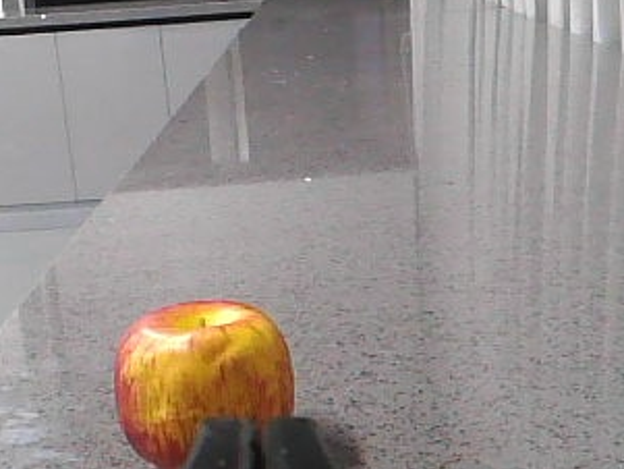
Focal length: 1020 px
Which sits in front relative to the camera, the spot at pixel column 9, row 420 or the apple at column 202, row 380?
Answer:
apple at column 202, row 380
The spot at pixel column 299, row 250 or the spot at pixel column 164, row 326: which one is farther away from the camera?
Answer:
spot at pixel column 299, row 250
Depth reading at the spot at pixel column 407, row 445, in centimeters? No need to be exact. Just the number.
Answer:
43
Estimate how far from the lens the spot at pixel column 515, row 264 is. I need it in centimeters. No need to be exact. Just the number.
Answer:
65
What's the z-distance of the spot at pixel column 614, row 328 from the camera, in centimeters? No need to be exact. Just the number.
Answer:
54
